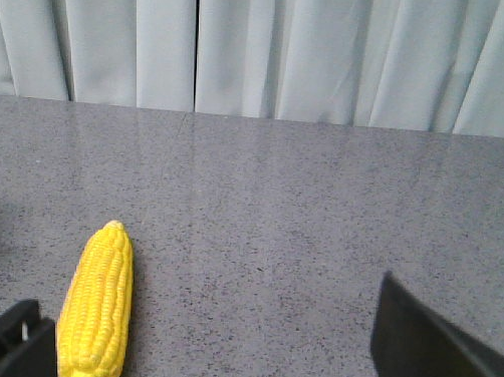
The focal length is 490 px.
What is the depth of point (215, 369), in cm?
36.3
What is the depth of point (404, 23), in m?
0.668
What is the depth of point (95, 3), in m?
0.709
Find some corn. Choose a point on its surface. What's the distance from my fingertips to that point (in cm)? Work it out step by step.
Where the fingertips would meet: at (214, 331), depth: about 11.7 cm
Corn: at (94, 317), depth: about 33.6 cm
Ahead = object depth - fingertip depth = 33.6 - 11.7 = 21.9 cm
Right of the fingertips: about -7.5 cm
Down from the fingertips: about 5.0 cm
Distance = sqrt(ahead^2 + right^2 + down^2) = sqrt(21.9^2 + (-7.5)^2 + 5.0^2) = 23.7 cm
